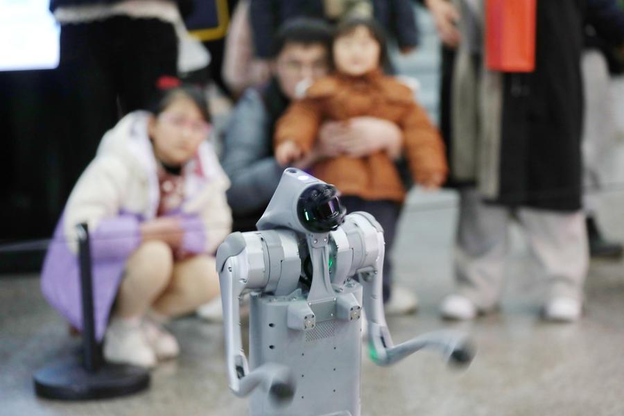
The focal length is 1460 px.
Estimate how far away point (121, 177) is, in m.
3.906
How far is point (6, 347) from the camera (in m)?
3.728
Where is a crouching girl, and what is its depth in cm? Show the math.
Position in the image: (143, 229)
Opposite edges: (108, 360), (181, 87)
Size in the image = √((181 − 108)² + (360 − 87)²) = 283 px
Actual size ≈ 76.7 cm
Distance = focal length × actual size / size in the image = 1460 × 76.7 / 283 = 395.7 cm
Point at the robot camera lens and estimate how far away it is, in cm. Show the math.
Position in the image: (320, 209)
Opposite edges: (313, 186), (328, 231)
Size in the image = √((328 − 313)² + (231 − 186)²) = 47 px
Actual size ≈ 9.5 cm
Distance = focal length × actual size / size in the image = 1460 × 9.5 / 47 = 295.1 cm
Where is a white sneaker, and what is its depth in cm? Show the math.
Position in the image: (127, 344)
Opposite edges: (108, 326), (153, 366)
Size in the image = √((153 − 108)² + (366 − 326)²) = 60 px
Actual size ≈ 16.5 cm
Distance = focal length × actual size / size in the image = 1460 × 16.5 / 60 = 401.5 cm
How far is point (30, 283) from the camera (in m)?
3.951
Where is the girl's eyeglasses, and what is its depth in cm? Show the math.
Position in the image: (186, 123)
Opposite edges: (158, 116), (209, 130)
Size in the image = √((209 − 158)² + (130 − 116)²) = 53 px
Actual size ≈ 14.6 cm
Distance = focal length × actual size / size in the image = 1460 × 14.6 / 53 = 402.2 cm
